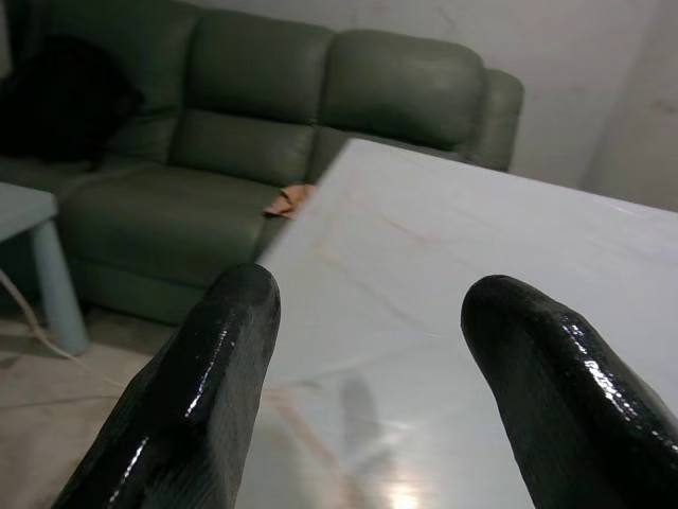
Operator: The spot at [321, 456] is how far from the spot at [31, 252] in cm? Use a full sentence.
Robot: The spot at [31, 252] and the spot at [321, 456] sit about 114.4 cm from each other.
Operator: If you measured from the camera, would the spot at [31, 252] or the spot at [425, 270] be closer? Use a full sentence.
Robot: Out of the spot at [31, 252] and the spot at [425, 270], closest to the camera is the spot at [425, 270].
Operator: i need the depth for the spot at [298, 462]
Give it in cm. Tell me briefly.
Robot: The depth at the spot at [298, 462] is 18.1 cm.
